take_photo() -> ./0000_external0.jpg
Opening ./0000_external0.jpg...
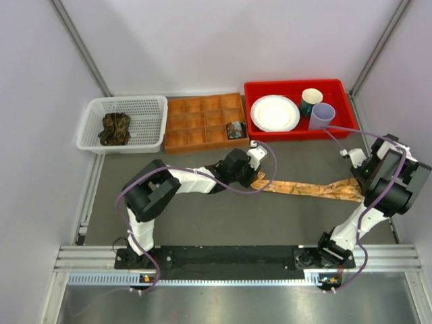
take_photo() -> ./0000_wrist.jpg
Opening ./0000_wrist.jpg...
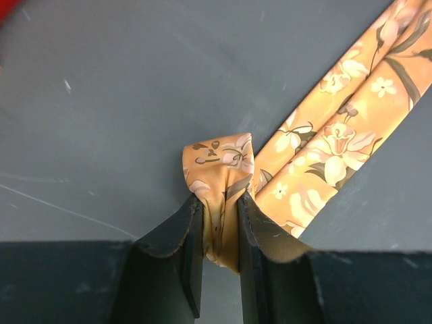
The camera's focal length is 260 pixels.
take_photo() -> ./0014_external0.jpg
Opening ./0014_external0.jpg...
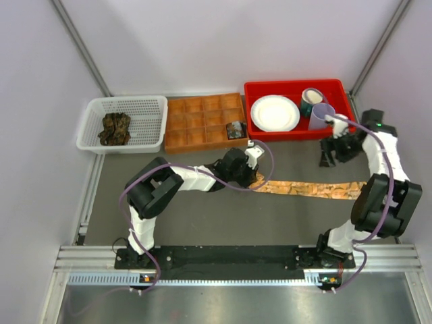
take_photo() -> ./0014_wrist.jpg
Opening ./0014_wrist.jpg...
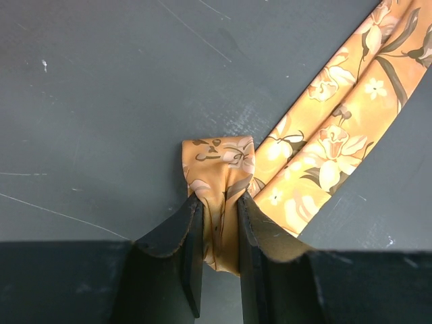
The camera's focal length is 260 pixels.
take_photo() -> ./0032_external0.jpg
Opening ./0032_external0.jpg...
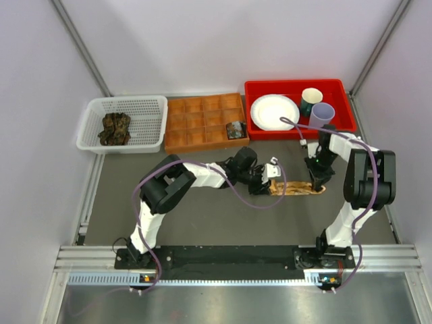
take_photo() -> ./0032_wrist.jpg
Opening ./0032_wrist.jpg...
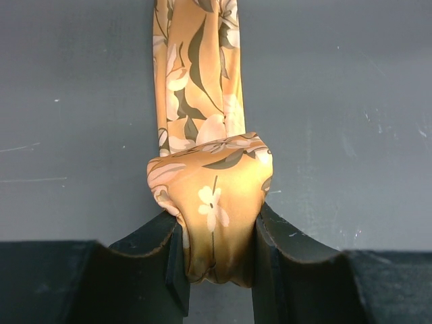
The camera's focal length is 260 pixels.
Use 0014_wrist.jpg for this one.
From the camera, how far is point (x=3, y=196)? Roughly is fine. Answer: Point (x=3, y=196) lies at roughly 0.14 meters from the camera.
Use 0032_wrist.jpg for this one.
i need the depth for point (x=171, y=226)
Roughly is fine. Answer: Point (x=171, y=226) lies at roughly 0.09 meters from the camera.
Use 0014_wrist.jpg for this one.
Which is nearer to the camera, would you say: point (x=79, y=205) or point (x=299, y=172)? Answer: In the comparison between point (x=79, y=205) and point (x=299, y=172), the closer to the camera is point (x=79, y=205).
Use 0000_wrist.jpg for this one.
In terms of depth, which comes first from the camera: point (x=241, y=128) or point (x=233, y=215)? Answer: Point (x=241, y=128) and point (x=233, y=215) differ in depth, and the closer of them is point (x=233, y=215).
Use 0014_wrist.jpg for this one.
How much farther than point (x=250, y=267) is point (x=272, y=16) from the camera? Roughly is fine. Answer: The depth gap between point (x=250, y=267) and the farther point (x=272, y=16) is 0.08 meters.
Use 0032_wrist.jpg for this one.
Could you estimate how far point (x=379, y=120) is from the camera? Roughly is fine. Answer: Point (x=379, y=120) is at a depth of 0.16 meters.
